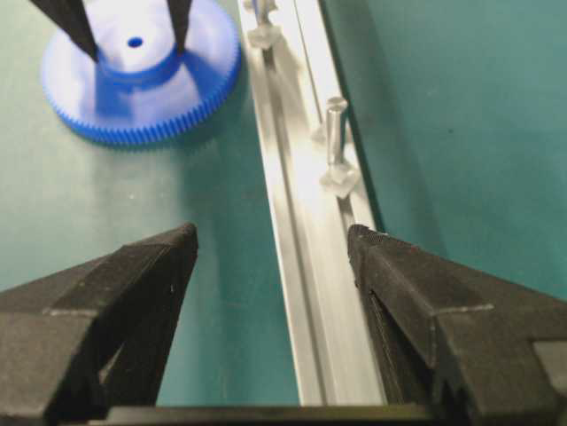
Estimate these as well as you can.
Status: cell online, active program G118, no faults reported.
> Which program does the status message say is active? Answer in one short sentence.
The active program is G118.
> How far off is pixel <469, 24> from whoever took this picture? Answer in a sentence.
The camera sees pixel <469, 24> at a depth of 44.5 cm.
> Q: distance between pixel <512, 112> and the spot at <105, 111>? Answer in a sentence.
The vector from pixel <512, 112> to the spot at <105, 111> has a length of 28.6 cm.
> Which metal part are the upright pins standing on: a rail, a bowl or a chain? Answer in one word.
Rail
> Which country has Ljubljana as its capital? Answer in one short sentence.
Ljubljana is the capital of Slovenia.
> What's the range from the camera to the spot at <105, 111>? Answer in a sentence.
The spot at <105, 111> is at a depth of 41.0 cm.
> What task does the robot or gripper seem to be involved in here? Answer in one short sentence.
It seems to be assembling parts, perhaps fitting gears onto upright pins.
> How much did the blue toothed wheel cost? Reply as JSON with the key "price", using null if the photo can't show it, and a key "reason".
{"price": null, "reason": "The photo can't show what it cost."}
